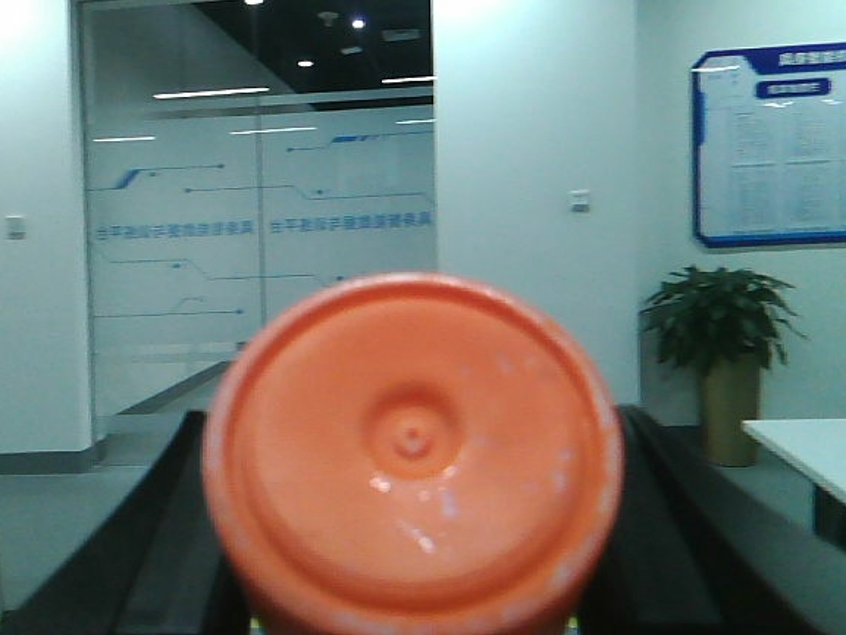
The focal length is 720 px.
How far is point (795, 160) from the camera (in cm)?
324.2
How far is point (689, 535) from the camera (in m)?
0.081
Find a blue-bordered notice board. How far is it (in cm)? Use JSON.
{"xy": [763, 193], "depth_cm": 329.9}
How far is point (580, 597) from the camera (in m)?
0.078
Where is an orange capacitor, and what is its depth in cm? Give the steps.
Position in the image: (413, 437)
Opposite edges: (204, 454), (622, 454)
Apparent size = 622 - 204 = 418 px
Physical size ~ 4.7 cm
Distance = focal length * physical size / apparent size = 720 * 4.7 / 418 = 8.1 cm
